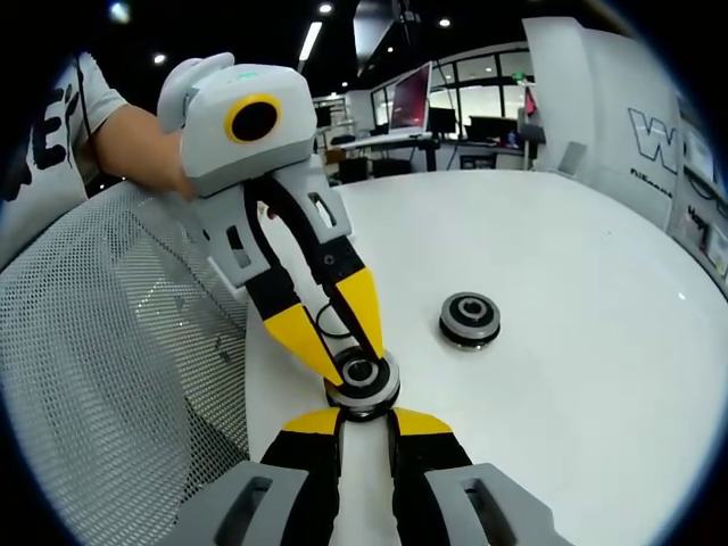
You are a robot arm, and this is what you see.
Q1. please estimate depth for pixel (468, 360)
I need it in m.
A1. roughly 0.142 metres

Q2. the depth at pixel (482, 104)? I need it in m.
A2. roughly 2.193 metres

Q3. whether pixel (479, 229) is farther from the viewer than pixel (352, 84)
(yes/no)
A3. no

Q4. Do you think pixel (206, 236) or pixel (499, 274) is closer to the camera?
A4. pixel (206, 236)

